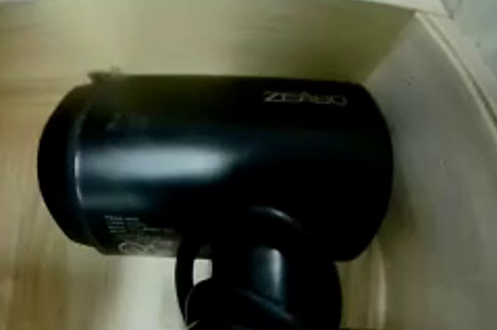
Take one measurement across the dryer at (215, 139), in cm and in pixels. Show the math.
Real size: about 6.0 cm
Edges: (213, 236), (217, 76)
Apparent size = sqrt((217 - 213)^2 + (236 - 76)^2) = 160 px
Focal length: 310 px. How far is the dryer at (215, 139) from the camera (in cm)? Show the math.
Distance = focal length * real size / apparent size = 310 * 6.0 / 160 = 11.6 cm
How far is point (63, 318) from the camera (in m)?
0.149
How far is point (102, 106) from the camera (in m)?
0.108
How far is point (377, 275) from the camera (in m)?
0.155
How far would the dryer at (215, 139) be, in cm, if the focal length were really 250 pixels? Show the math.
Distance = focal length * real size / apparent size = 250 * 6.0 / 160 = 9.4 cm
